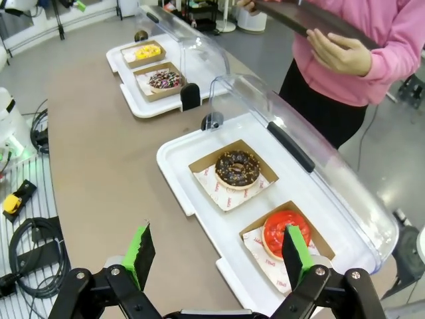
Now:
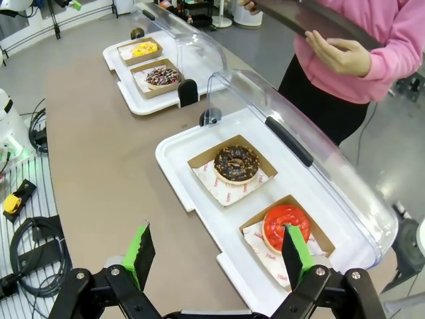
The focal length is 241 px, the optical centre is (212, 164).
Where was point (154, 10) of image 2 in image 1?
[158, 13]
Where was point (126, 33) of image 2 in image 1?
[130, 35]
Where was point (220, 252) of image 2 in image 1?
[220, 257]
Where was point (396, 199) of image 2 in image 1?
[396, 206]
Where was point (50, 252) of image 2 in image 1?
[49, 253]
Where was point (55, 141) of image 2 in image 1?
[56, 142]
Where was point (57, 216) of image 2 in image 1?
[57, 217]
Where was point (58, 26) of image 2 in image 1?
[63, 27]
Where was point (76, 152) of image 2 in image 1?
[77, 153]
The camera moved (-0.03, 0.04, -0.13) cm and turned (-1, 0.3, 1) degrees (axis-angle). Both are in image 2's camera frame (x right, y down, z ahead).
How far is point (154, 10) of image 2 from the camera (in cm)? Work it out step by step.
In image 1: (158, 13)
Lens distortion: too large to triangulate
Estimated depth ≈ 60.7 cm
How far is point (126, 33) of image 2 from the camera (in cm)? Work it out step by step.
In image 1: (130, 35)
Lens distortion: too large to triangulate
Estimated depth ≈ 284.5 cm
